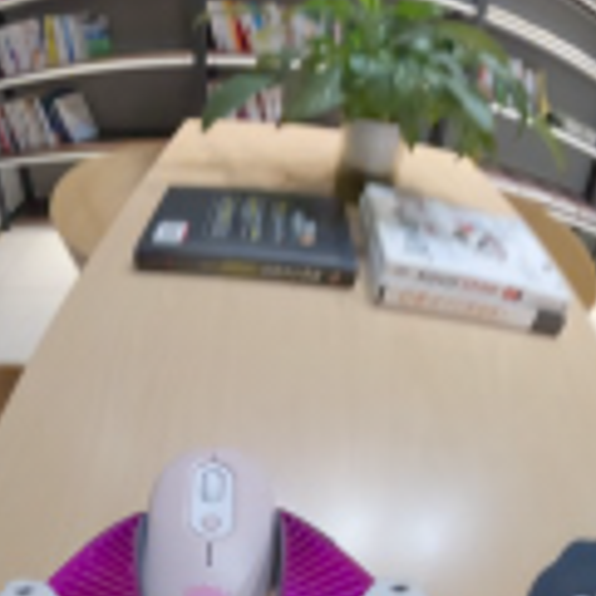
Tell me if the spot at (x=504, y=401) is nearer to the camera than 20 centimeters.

nope

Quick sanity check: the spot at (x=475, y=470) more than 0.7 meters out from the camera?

nope

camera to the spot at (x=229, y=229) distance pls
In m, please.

0.506 meters

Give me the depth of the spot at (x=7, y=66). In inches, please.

58.4 inches

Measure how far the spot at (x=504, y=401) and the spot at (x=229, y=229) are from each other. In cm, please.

36.2 centimeters

